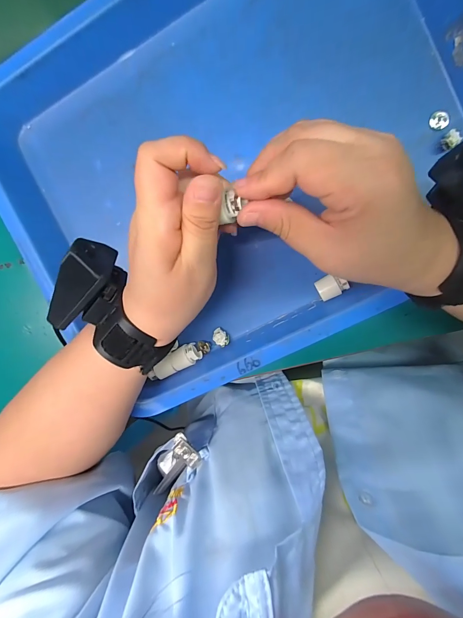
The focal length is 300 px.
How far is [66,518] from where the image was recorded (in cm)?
22.8

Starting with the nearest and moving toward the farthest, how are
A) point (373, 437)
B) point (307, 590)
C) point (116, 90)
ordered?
point (307, 590), point (373, 437), point (116, 90)

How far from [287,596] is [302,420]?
0.10m

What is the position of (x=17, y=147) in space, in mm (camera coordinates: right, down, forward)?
(-218, -165, 308)

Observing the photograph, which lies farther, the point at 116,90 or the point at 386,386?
the point at 116,90

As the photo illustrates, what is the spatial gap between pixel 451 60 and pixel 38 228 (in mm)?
398

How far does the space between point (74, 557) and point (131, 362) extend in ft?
0.42

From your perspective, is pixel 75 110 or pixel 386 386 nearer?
pixel 386 386

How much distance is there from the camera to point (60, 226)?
0.32 metres

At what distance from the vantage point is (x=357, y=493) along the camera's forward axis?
186mm

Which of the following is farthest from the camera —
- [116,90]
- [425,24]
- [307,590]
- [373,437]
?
[116,90]

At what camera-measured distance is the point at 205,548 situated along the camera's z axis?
0.19 m

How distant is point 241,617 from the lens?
129mm

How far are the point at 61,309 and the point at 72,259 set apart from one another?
0.156 feet

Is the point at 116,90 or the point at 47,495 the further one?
the point at 116,90

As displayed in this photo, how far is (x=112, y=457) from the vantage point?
11.48 inches

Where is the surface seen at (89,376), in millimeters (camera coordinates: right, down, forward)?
(-106, 50, 234)

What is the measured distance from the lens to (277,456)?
21.6 cm

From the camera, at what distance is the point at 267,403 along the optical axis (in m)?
0.26

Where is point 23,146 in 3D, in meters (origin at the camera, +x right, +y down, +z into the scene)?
(-0.214, -0.169, 0.311)

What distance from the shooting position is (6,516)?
225mm

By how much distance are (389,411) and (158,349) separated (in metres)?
0.17

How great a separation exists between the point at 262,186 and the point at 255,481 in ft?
0.60
